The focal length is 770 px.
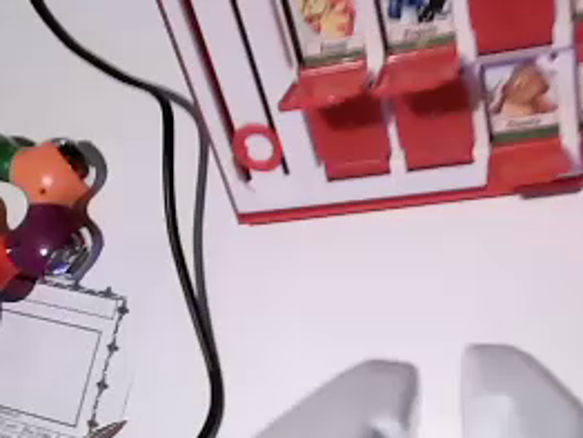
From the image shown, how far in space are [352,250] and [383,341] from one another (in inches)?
1.53

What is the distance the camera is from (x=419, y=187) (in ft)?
0.94

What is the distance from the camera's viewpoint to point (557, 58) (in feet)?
0.83

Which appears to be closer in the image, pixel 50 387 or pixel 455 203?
pixel 455 203

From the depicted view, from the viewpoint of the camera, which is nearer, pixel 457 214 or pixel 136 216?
pixel 457 214

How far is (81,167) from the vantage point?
0.34 meters

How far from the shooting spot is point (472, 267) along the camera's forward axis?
285 millimetres

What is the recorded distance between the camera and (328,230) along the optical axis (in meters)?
0.31

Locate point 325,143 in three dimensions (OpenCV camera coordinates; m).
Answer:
(0.013, -0.028, 0.287)

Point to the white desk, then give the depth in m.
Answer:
(548, 272), 0.275 m

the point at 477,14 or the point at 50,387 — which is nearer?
the point at 477,14

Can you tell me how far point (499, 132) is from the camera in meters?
0.27

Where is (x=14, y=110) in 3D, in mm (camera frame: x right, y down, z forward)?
(-126, -49, 378)

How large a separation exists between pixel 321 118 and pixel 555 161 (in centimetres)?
8.5

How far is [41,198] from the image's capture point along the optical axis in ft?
1.11

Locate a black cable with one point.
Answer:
[181,230]

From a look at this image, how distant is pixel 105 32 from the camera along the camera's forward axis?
371 millimetres

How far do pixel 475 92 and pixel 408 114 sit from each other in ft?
0.08

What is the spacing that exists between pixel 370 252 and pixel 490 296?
0.05 m
